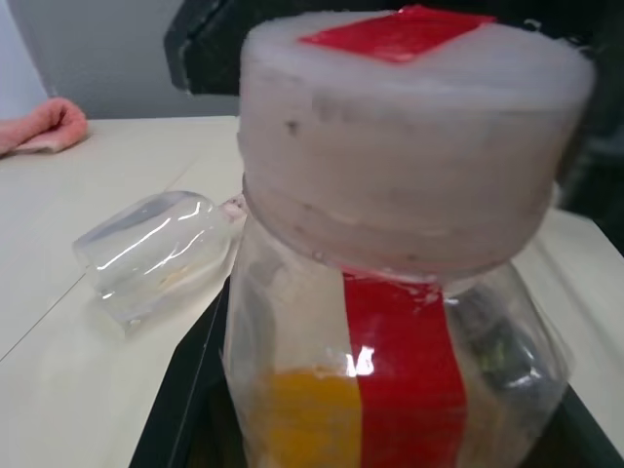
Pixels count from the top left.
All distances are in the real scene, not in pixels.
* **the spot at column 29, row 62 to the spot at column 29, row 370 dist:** 0.673 m
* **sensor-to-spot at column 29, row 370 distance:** 0.227 m
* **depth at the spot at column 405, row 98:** 0.061 m
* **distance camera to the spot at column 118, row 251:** 0.220 m
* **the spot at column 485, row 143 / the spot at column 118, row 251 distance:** 0.212 m
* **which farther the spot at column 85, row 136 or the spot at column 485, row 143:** The spot at column 85, row 136
